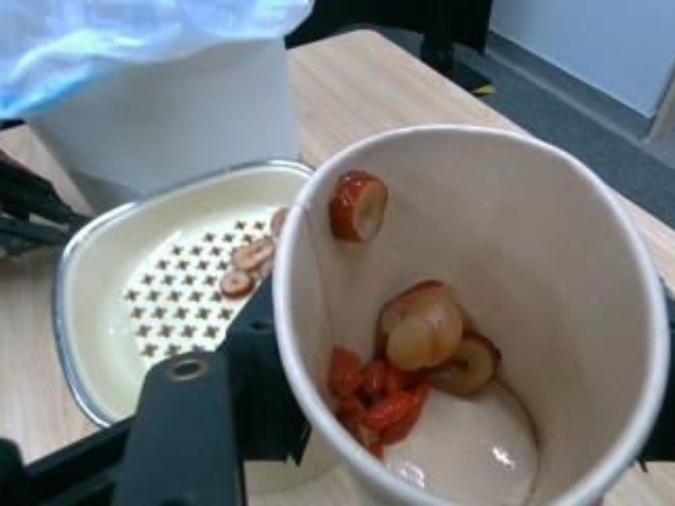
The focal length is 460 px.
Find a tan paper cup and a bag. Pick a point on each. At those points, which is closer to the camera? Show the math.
Tan paper cup: at (509, 226), depth ≈ 11.7 cm
Bag: at (41, 45), depth ≈ 22.5 cm
Comparison: 11.7 < 22.5
Closer to the camera: tan paper cup
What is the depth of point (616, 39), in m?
1.431
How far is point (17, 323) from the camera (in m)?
0.345
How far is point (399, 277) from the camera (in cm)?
13.6
